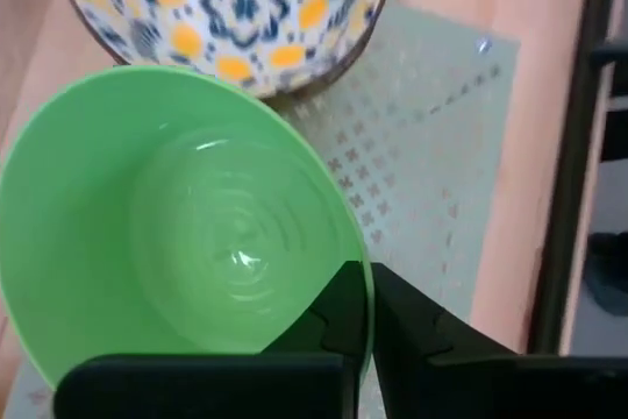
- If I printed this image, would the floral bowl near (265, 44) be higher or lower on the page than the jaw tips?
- higher
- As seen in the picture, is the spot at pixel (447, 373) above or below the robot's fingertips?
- below
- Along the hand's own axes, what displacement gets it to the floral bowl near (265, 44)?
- 40 mm to the left / 68 mm up / 103 mm forward
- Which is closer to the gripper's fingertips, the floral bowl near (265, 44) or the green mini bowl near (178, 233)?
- the green mini bowl
